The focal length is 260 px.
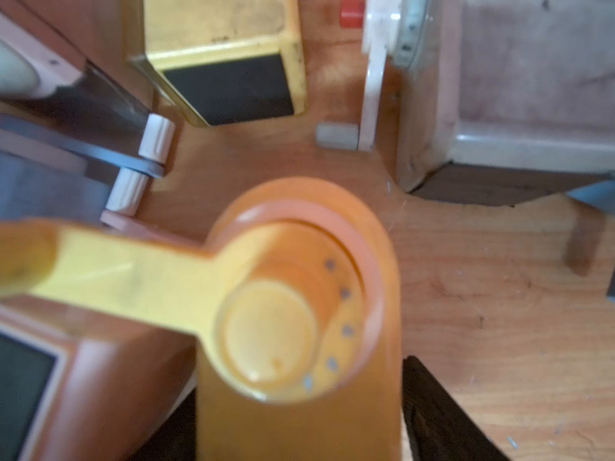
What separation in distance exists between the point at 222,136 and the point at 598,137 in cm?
13.5

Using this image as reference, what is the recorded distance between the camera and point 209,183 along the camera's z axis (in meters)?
0.128

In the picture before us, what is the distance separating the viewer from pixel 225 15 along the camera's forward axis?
0.273ft

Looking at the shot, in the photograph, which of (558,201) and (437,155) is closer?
(437,155)

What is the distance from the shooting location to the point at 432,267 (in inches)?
4.48

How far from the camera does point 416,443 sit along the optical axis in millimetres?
81

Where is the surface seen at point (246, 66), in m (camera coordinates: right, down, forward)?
(-0.021, -0.054, 0.090)

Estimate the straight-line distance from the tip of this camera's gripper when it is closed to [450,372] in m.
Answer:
0.059

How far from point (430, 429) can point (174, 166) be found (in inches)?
5.63

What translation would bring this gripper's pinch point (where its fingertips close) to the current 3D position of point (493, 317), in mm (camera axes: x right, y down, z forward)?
(76, -14, 14)

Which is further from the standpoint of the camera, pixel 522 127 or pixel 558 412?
pixel 558 412

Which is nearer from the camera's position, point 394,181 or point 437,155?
point 437,155

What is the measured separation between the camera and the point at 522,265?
0.360 ft

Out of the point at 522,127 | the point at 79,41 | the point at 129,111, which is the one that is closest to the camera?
the point at 522,127

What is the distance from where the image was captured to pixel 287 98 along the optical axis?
0.111 meters

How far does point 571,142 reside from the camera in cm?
6.2

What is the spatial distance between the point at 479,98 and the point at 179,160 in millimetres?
127

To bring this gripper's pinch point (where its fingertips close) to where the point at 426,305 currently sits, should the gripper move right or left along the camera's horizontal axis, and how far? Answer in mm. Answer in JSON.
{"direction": "right", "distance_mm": 48}

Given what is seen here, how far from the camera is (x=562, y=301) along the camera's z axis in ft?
0.351

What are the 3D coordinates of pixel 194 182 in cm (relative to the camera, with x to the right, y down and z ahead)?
(-5.5, -2.2, 12.9)

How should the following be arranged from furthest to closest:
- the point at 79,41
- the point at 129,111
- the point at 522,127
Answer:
the point at 129,111 > the point at 79,41 > the point at 522,127

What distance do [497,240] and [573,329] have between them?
46mm

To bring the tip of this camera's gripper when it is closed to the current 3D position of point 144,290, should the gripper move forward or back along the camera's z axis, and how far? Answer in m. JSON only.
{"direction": "back", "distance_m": 0.048}

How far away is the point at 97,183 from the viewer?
0.396 ft

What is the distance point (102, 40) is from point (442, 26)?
121 millimetres

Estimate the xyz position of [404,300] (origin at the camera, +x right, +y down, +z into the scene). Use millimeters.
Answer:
(43, 29, 114)

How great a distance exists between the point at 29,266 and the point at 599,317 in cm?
18.4
